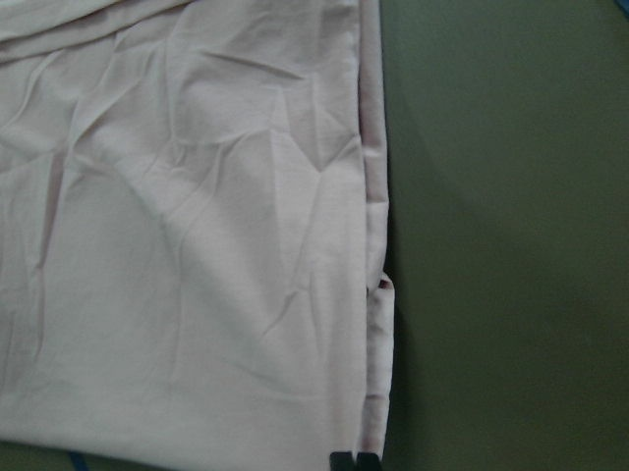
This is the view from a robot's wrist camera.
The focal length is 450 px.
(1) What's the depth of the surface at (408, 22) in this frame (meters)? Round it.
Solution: 0.23
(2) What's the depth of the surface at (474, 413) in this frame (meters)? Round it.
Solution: 0.23
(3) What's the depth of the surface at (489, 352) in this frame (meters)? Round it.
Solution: 0.22
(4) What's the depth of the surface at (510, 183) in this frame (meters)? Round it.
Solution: 0.22
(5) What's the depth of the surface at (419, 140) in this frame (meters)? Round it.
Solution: 0.23
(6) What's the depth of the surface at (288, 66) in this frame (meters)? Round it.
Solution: 0.24
